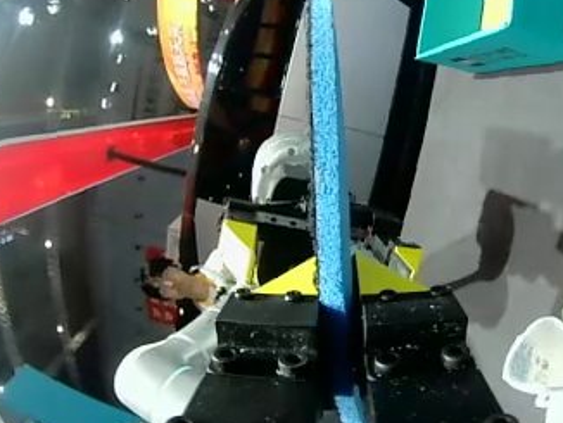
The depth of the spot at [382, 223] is 284 mm.
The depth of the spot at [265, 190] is 368 mm.
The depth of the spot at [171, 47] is 5909 mm.
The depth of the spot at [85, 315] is 6807 mm.
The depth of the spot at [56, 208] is 5613 mm.
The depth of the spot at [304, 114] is 2521 mm.
